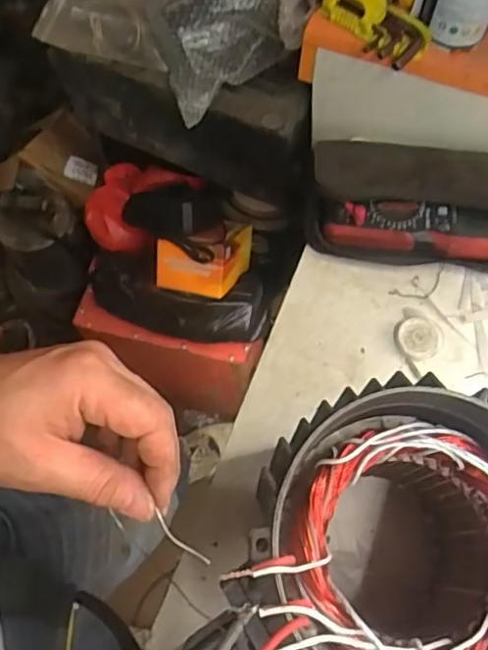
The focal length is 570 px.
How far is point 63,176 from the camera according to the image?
1058 millimetres

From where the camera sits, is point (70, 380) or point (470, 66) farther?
point (470, 66)

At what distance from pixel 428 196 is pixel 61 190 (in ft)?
2.490

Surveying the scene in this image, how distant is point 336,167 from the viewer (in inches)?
20.81

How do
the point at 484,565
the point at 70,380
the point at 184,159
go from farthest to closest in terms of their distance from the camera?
the point at 184,159 > the point at 484,565 > the point at 70,380

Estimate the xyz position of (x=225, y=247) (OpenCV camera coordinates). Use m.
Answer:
(-0.025, -0.111, 0.811)

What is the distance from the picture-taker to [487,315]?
1.797 ft

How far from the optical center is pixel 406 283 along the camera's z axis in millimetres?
567

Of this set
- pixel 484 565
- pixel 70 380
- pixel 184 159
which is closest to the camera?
pixel 70 380

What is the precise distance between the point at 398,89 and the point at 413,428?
15.16 inches

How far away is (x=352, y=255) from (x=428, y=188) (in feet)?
0.323

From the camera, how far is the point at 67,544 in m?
0.542

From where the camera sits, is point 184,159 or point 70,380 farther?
point 184,159

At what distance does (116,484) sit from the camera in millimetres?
286

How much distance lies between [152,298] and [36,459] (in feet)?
1.852

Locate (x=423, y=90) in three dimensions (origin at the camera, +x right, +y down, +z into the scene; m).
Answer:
(0.180, -0.234, 0.549)

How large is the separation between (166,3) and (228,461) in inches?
18.99

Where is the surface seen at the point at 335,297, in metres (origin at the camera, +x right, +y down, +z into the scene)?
(0.092, -0.028, 0.569)

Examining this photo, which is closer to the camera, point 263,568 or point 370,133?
point 263,568

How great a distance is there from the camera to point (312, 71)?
593 millimetres

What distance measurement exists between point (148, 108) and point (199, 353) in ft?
1.266

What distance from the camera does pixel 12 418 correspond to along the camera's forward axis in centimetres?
26.9

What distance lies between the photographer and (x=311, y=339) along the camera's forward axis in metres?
0.549
